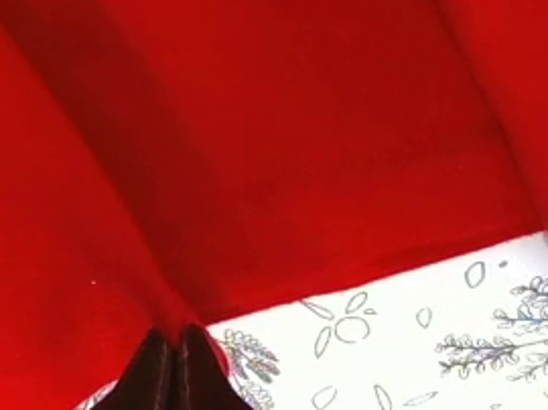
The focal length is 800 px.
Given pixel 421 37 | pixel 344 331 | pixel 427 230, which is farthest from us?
pixel 344 331

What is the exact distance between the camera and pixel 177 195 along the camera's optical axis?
0.154 meters

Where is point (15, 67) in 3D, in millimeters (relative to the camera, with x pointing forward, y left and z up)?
(135, 45, 24)

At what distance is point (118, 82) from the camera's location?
0.140 metres

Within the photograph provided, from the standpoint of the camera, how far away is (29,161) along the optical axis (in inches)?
5.77

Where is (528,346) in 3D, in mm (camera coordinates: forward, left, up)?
(187, -57, -32)

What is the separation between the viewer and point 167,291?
0.544ft

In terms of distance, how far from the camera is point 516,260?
6.74 inches

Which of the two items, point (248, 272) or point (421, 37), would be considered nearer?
point (421, 37)

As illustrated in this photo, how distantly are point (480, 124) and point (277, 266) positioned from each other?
48 millimetres

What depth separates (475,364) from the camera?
19.0 centimetres

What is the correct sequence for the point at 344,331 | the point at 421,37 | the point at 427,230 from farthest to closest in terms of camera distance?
the point at 344,331, the point at 427,230, the point at 421,37

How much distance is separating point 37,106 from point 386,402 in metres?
0.112

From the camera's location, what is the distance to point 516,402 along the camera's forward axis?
199 mm

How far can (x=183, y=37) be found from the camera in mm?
136

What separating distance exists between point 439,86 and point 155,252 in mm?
63

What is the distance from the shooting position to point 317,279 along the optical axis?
16.7 centimetres

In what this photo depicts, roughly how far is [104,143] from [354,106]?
46 millimetres

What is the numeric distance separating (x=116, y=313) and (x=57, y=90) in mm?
52

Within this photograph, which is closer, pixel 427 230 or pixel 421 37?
pixel 421 37

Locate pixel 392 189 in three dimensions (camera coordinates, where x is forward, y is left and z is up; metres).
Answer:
(0.155, -0.022, 0.003)
